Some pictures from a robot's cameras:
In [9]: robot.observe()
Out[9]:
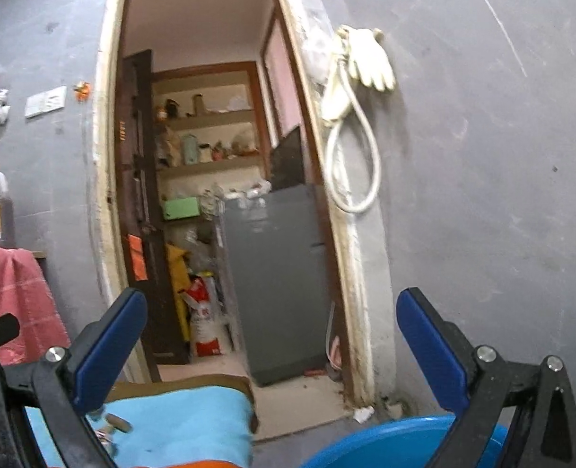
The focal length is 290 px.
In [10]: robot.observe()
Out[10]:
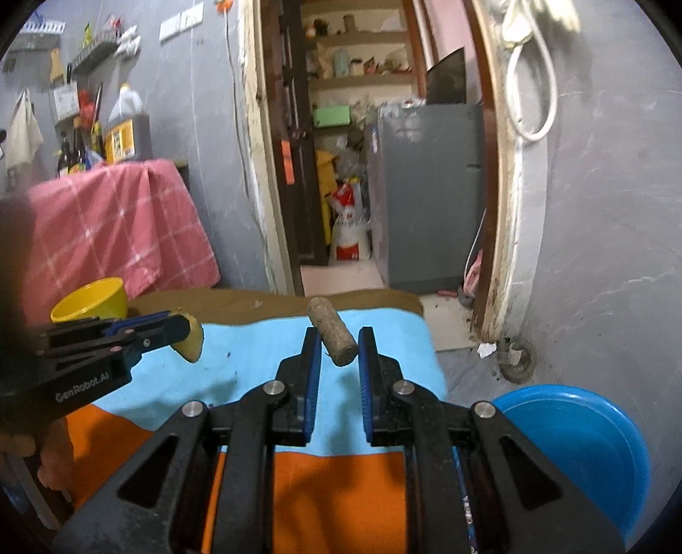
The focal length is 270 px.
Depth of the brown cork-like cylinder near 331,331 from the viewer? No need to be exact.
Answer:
121 mm
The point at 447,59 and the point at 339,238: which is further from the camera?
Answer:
The point at 339,238
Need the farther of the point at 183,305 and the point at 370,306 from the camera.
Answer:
The point at 183,305
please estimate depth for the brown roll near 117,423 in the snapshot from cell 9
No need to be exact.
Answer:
230 mm
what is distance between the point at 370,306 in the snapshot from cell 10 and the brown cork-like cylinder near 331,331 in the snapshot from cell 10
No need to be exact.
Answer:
140 mm
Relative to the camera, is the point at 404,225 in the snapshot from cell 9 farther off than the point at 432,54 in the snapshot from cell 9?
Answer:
Yes
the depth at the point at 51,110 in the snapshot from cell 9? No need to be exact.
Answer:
649 mm
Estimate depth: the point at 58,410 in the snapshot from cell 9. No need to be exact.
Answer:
42 mm
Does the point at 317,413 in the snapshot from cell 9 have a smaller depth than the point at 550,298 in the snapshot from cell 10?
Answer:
No
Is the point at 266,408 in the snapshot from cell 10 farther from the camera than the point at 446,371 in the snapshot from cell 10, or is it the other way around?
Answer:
The point at 446,371 in the snapshot from cell 10
